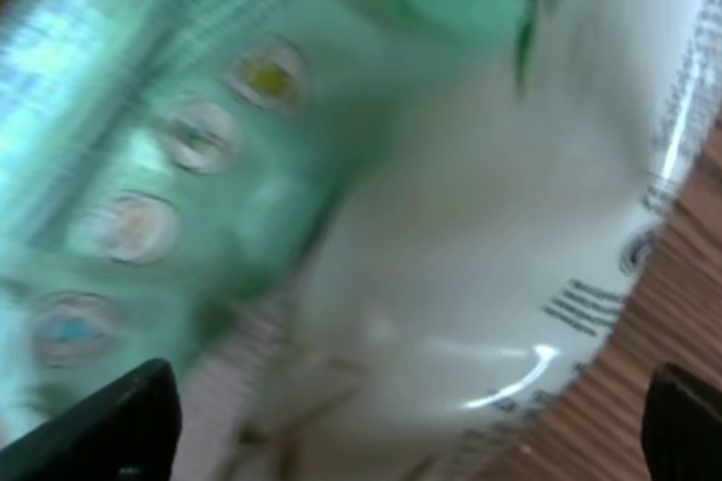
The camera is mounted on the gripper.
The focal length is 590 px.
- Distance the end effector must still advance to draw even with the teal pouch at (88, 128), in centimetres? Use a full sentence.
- To be level with the teal pouch at (88, 128), the gripper must still advance 2.4 centimetres.
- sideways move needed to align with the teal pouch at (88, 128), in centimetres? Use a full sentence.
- With respect to the gripper tips, the lateral displacement of the teal pouch at (88, 128) is 5.5 centimetres left.
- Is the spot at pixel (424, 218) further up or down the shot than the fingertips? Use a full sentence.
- The spot at pixel (424, 218) is further up in the shot.
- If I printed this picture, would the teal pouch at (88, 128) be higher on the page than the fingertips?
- Yes.
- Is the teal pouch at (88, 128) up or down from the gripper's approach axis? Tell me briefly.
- It's up in the gripper's frame.
